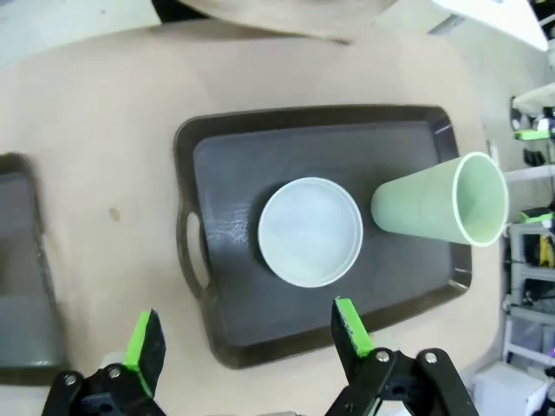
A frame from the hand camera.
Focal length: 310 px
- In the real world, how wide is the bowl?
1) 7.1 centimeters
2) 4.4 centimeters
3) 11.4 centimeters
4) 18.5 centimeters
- 3
